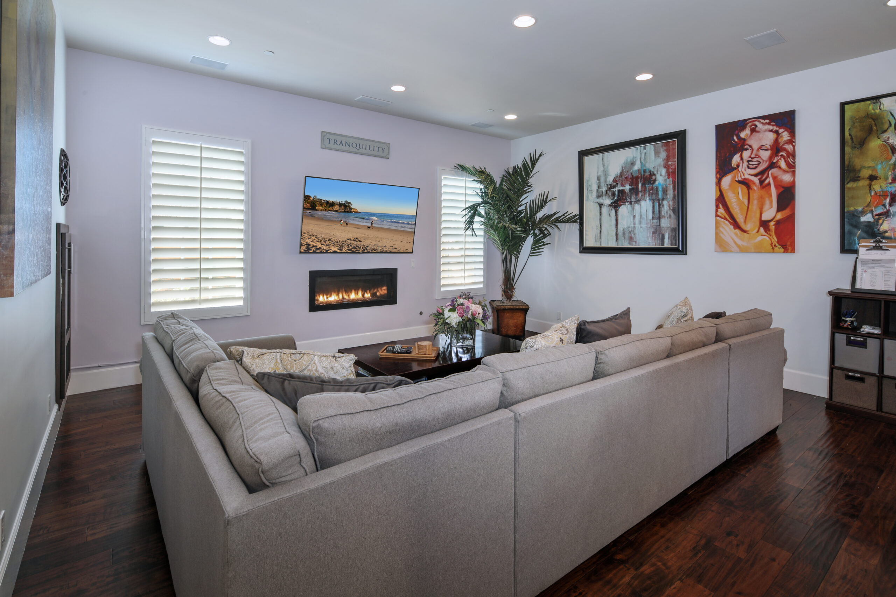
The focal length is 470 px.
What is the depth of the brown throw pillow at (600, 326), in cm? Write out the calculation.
Edges: (576, 333), (630, 320)
Real size ≈ 30.4 cm
Apparent size = √((630 - 576)² + (333 - 320)²) = 56 px
Distance from the camera = focal length · real size / apparent size = 470 · 30.4 / 56 = 255.1 cm
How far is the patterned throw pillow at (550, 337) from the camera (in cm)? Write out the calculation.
Edges: (520, 351), (577, 324)
Real size ≈ 33.1 cm
Apparent size = √((577 - 520)² + (351 - 324)²) = 63 px
Distance from the camera = focal length · real size / apparent size = 470 · 33.1 / 63 = 246.9 cm
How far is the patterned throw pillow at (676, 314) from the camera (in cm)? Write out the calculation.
Edges: (662, 325), (693, 317)
Real size ≈ 21.2 cm
Apparent size = √((693 - 662)² + (325 - 317)²) = 32 px
Distance from the camera = focal length · real size / apparent size = 470 · 21.2 / 32 = 311.4 cm
